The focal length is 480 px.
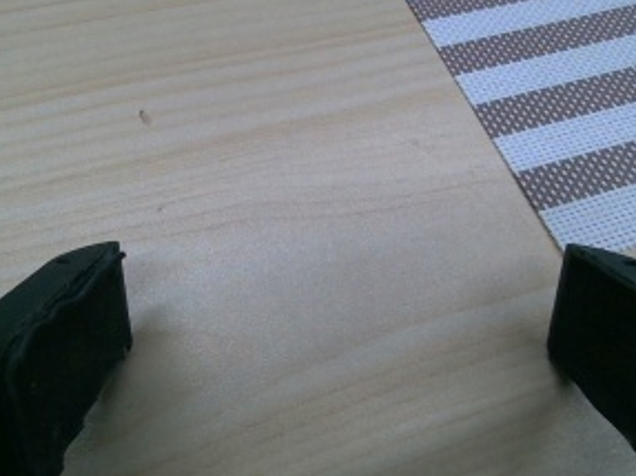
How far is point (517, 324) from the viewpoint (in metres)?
0.10

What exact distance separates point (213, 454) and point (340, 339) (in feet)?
0.11

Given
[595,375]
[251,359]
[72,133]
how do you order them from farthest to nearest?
[72,133]
[251,359]
[595,375]

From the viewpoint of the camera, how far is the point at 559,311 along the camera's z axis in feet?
0.28

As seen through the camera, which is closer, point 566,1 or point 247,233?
point 247,233

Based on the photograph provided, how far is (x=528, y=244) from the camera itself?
0.364 feet

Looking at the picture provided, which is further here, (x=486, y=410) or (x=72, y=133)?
(x=72, y=133)

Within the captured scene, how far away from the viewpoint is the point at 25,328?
0.06 meters

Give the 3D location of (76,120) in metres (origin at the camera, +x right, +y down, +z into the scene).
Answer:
(-0.063, -0.031, 0.123)

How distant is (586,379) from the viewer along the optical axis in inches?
3.08

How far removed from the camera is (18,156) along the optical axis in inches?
4.61

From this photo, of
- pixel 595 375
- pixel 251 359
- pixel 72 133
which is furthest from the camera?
pixel 72 133

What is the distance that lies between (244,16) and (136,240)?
79 millimetres

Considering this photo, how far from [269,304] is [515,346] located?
0.05 metres

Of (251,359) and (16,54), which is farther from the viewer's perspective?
(16,54)

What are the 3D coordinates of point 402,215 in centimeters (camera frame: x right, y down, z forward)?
(1.9, -0.5, 11.3)

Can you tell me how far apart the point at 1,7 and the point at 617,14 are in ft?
0.62

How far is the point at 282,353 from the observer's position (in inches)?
3.82

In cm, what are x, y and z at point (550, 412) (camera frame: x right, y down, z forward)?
(4.5, 3.4, 9.4)

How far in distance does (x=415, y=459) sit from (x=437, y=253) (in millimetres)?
43

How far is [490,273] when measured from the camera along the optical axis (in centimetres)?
10.7

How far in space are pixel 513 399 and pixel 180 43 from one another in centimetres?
12.5

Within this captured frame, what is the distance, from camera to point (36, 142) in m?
0.12
